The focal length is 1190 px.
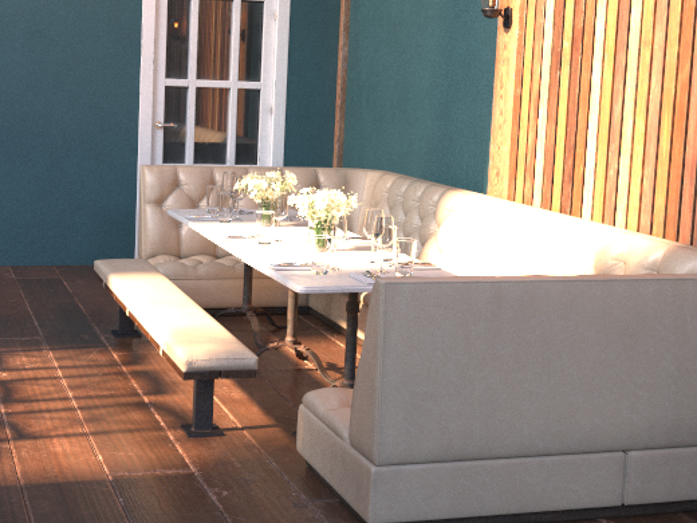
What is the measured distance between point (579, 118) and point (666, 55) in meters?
0.74

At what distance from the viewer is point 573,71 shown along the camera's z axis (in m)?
6.00

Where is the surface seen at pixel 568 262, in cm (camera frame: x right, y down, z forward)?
(102, 0, 562)

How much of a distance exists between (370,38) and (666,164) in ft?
12.4

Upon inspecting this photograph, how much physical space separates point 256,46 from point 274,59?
0.17m

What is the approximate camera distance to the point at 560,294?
4.05m

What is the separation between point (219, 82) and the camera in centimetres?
888

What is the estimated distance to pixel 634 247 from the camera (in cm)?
521

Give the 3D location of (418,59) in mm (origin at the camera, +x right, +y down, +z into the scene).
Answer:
(465, -1341, 7873)

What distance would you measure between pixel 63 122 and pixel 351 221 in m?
2.29

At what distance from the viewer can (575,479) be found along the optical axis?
4.18 meters

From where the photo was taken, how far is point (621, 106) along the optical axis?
562cm

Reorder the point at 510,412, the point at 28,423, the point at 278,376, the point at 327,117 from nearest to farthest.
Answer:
the point at 510,412 < the point at 28,423 < the point at 278,376 < the point at 327,117

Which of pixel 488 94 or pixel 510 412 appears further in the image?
pixel 488 94

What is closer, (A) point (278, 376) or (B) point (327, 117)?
(A) point (278, 376)

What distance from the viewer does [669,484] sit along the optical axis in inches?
170

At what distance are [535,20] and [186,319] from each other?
2.56 metres

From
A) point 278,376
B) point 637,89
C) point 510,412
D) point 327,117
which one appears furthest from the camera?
point 327,117

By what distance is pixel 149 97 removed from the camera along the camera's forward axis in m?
8.67

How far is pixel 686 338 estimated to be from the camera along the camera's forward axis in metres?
4.25

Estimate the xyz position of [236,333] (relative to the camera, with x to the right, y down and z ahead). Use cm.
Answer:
(-64, 41, 679)

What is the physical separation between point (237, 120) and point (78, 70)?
1281 millimetres

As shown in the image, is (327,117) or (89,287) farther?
(327,117)
